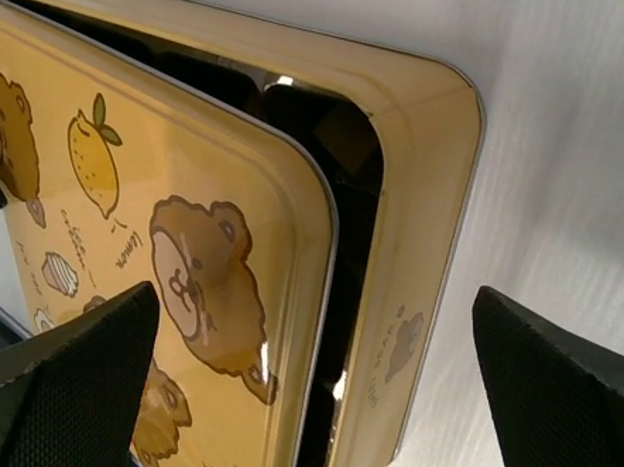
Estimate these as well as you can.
Operator: which way should the gripper go, right or left, to line up with the gold bear-printed lid near (134, 179)? Answer in JSON.
Robot: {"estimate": "left"}
Operator: With the box near (270, 171) as the goal, is the required motion of the gold bear-printed lid near (134, 179) to the left or to the right in the image? Answer in JSON.
Robot: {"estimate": "right"}
